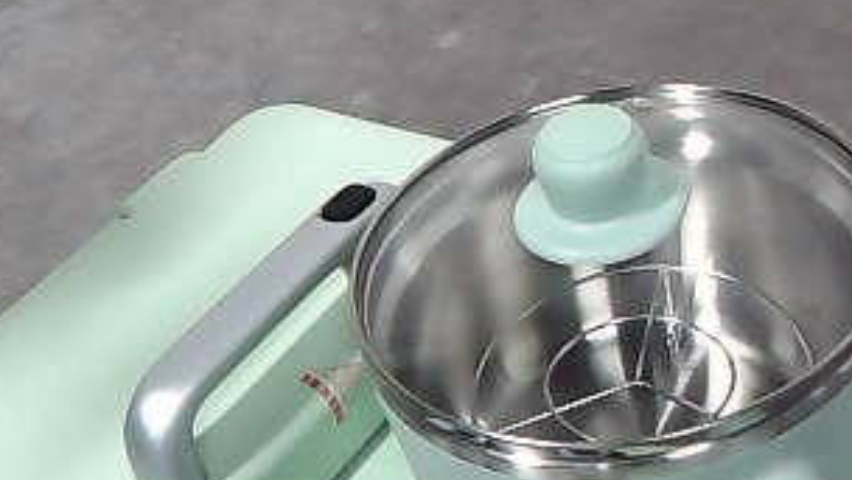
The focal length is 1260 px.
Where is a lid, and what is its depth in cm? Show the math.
Pixel: (674, 220)
Edges: (588, 96), (669, 461)
Size in the image = sqrt((669 - 588)**2 + (461 - 96)**2) = 374 px
Real size ~ 10.2 cm
Distance from the camera = focal length * real size / size in the image = 1260 * 10.2 / 374 = 34.4 cm
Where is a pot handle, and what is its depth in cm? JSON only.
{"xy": [180, 380], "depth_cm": 40.3}
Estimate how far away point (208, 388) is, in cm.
40.7
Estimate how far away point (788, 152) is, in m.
0.38
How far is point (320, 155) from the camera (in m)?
0.54
